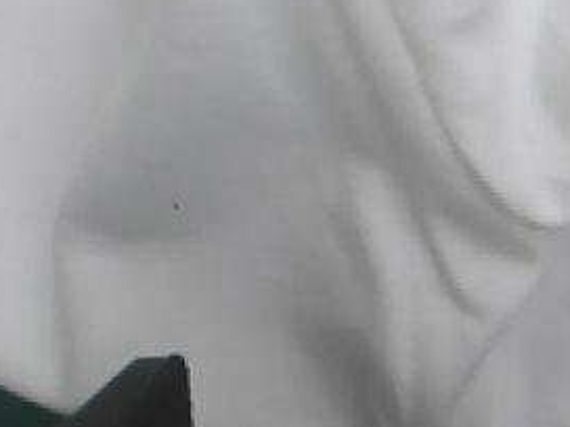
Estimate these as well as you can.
depth of point <118, 329>
about 16.5 centimetres
is the camera less than 6.6 centimetres away from point <246, 281>
(yes/no)
no
distance from camera to point <145, 95>?
about 14.2 centimetres
How far back from the lens is point <42, 11>?
about 15.7 centimetres
